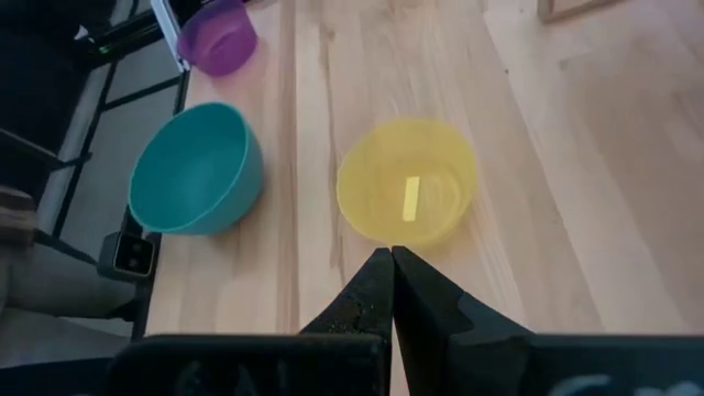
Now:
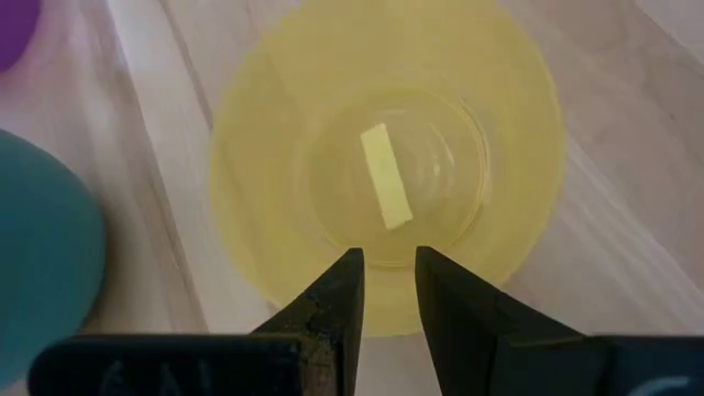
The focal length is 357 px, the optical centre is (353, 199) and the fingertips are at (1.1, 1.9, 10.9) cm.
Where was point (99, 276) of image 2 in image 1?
[255, 198]
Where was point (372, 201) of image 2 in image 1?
[400, 207]
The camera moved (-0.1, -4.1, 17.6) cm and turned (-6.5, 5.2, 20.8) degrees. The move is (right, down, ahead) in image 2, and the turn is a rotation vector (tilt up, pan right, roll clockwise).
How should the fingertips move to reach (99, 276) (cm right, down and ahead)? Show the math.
In image 1: (255, 198)
Lens distortion: small
Corrected for the turn = (255, 198) rotated by (6.5, -5.2, -20.8) degrees = (219, 200)
Disparity in x = 219 − 99 = 120 px
Pixels from centre = 219 − 353 = -134 px
Depth = (focal length × move right − pixels from centre × move ahead) / disparity = (357 × (-0.1) − (-134) × 17.6) / 120 = (-35.7 − (-2358.4)) / 120 = 2322.7 / 120 = 19.4 cm
Right of the camera ≈ -14.0 cm
Down from the camera ≈ 4.3 cm
Offset = (right, down, depth) − fingertips = (-14.0, 4.3, 19.4) − (1.1, 1.9, 10.9) = (-15.1, 2.4, 8.5) cm
If I closed now, would that point be between the fingertips? no
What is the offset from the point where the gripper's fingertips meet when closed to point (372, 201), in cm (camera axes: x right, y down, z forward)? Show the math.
In image 1: (400, 207)
Lens distortion: small
Corrected for the turn = (400, 207) rotated by (6.5, -5.2, -20.8) degrees = (361, 156)
Disparity in y = 156 − 201 = -45 px
Pixels from centre = 156 − 199 = -43 px
Depth = (focal length × move down − pixels from centre × move ahead) / disparity = (357 × (-4.1) − (-43) × 17.6) / (-45) = (-1463.7 − (-756.8)) / (-45) = -706.9 / (-45) = 15.7 cm
Right of the camera = (x − centre x) × depth / focal length = (372 − 353) × 15.7 / 357 = 0.8 cm
Down from the camera = (y − centre y) × depth / focal length = (201 − 199) × 15.7 / 357 = 0.1 cm
Offset = (right, down, depth) − fingertips = (0.8, 0.1, 15.7) − (1.1, 1.9, 10.9) = (-0.3, -1.8, 4.8) cm
If I closed now, would that point be between the fingertips? no
